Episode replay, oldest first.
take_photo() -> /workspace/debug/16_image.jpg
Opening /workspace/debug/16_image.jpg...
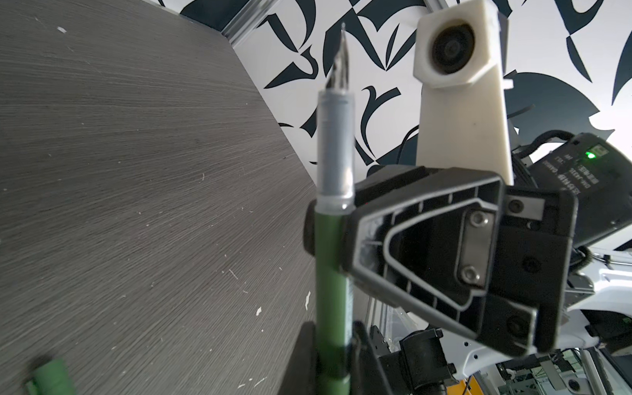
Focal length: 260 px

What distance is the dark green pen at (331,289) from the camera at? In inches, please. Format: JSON {"value_in": 3}
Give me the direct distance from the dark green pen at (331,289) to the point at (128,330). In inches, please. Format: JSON {"value_in": 10}
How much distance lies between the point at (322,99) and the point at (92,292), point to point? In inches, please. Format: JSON {"value_in": 10}
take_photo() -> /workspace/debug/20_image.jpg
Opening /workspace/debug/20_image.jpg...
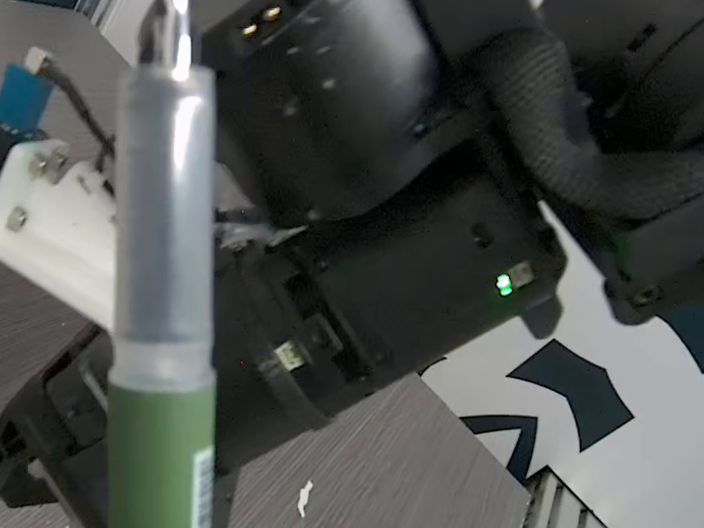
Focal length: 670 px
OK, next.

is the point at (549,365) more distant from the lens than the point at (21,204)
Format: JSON {"value": true}
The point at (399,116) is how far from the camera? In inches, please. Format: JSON {"value_in": 6}
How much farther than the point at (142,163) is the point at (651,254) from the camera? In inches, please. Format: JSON {"value_in": 4}
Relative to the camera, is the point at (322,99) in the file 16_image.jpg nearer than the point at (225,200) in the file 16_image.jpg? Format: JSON {"value": true}
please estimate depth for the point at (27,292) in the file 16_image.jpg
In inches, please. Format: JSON {"value_in": 8}
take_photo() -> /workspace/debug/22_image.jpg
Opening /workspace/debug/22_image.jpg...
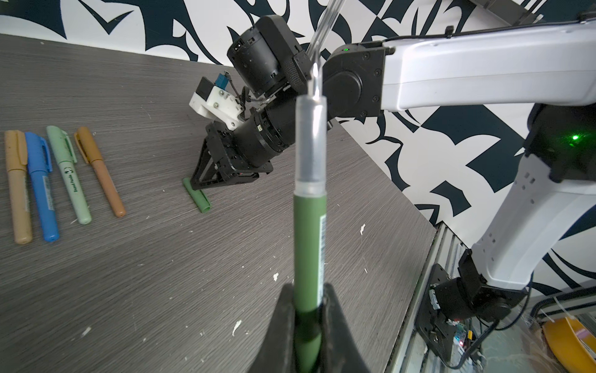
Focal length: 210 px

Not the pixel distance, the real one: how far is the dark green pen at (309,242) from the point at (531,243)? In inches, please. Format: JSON {"value_in": 15}
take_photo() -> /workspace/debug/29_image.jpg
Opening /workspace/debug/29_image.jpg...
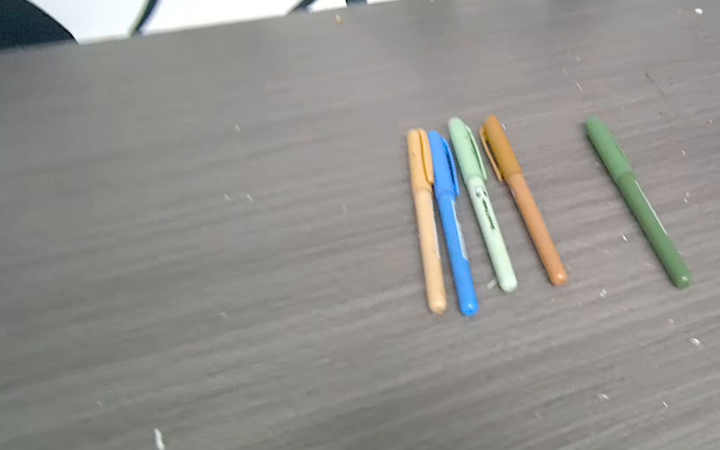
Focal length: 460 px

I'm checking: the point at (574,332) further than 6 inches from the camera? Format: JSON {"value": true}
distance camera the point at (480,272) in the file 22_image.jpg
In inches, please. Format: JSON {"value_in": 14}
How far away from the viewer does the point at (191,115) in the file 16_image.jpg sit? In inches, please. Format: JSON {"value_in": 16}
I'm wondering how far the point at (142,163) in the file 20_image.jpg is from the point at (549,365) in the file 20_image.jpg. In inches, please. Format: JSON {"value_in": 29}
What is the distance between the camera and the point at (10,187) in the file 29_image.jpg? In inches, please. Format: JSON {"value_in": 15}
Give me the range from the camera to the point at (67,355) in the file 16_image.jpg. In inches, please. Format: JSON {"value_in": 8}
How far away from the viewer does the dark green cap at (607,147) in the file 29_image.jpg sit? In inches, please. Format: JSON {"value_in": 12}
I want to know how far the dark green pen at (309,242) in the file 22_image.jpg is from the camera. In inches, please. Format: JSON {"value_in": 3}
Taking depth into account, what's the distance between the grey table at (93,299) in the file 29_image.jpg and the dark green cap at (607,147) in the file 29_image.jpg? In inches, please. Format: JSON {"value_in": 13}
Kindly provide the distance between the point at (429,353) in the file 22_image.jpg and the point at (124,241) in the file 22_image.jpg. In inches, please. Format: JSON {"value_in": 19}
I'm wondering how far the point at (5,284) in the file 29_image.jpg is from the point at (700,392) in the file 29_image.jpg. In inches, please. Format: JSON {"value_in": 16}
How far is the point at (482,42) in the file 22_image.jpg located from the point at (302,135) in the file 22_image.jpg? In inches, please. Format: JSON {"value_in": 9}
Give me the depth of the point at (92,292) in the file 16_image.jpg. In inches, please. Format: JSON {"value_in": 9}
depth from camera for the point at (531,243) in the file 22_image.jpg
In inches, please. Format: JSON {"value_in": 11}
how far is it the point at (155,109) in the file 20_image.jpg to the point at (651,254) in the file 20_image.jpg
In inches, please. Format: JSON {"value_in": 5}
